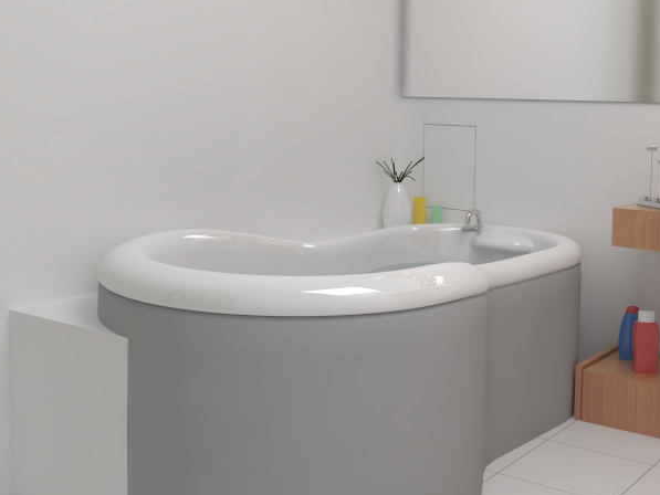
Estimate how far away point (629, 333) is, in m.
3.31
